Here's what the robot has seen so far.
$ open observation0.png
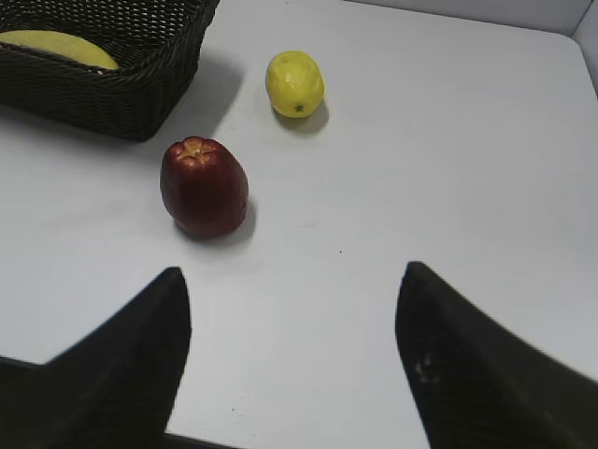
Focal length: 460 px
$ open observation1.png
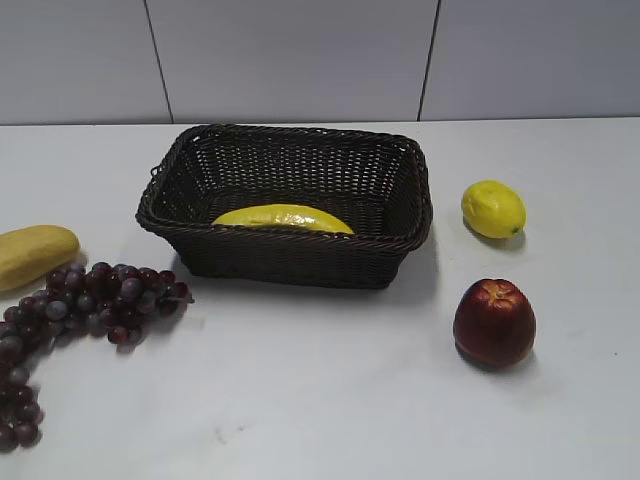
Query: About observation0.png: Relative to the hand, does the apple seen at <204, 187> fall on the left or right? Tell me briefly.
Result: Pretty sure it's left.
